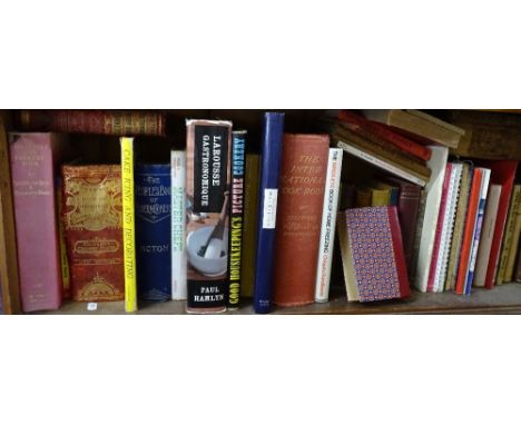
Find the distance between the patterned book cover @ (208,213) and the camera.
The patterned book cover @ (208,213) sits about 95.8 cm away.
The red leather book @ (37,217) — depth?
About 95.3 cm from the camera.
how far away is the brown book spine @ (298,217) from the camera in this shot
Around 99.4 cm.
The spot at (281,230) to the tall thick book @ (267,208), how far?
5.3 cm or so.
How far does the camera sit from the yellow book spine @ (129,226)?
I'd say 95.7 cm.
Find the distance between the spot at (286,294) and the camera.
The spot at (286,294) sits about 101.6 cm away.
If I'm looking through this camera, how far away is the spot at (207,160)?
I'd say 93.8 cm.
